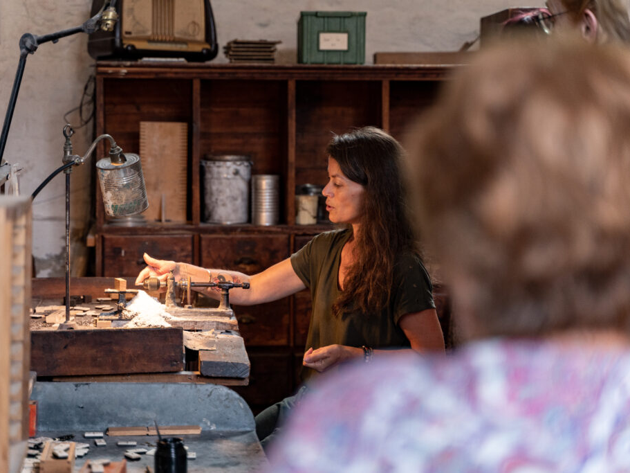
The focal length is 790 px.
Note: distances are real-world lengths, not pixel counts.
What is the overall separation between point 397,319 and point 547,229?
1938 mm

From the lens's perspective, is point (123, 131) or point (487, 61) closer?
point (487, 61)

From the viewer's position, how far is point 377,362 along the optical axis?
792mm

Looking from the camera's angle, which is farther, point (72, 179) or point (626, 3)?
point (72, 179)

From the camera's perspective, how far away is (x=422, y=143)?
0.79m

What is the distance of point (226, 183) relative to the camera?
427 cm

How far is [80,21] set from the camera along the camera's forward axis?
451cm

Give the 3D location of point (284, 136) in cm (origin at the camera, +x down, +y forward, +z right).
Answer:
(-56, 444, -17)

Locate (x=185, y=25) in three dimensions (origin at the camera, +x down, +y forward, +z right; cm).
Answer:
(-108, 407, -66)

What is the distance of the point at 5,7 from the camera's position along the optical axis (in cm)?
447

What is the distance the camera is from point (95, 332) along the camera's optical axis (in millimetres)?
2038

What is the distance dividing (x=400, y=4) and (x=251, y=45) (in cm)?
105

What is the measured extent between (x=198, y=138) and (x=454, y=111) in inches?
141

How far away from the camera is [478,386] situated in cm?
72

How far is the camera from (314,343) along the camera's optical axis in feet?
9.41

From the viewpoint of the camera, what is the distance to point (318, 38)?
4141 millimetres

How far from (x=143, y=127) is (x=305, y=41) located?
103 cm

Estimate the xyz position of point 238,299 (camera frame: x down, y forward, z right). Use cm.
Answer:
(25, 314, -30)

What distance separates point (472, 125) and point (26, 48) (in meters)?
1.92

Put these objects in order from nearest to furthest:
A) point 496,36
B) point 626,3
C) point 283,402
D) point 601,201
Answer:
1. point 601,201
2. point 626,3
3. point 283,402
4. point 496,36

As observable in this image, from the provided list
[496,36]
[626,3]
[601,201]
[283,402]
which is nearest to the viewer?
[601,201]

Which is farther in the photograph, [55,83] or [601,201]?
[55,83]

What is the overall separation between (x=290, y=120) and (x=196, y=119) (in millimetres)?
500
